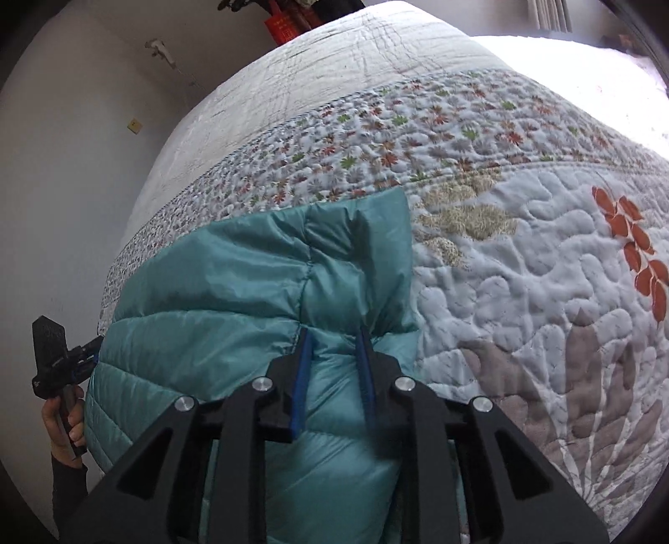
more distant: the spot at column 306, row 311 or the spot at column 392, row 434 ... the spot at column 306, row 311
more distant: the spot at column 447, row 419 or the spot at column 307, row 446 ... the spot at column 307, row 446
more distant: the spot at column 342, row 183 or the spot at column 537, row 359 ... the spot at column 342, row 183
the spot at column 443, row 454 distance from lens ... 5 cm
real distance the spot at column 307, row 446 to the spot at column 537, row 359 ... 12 cm
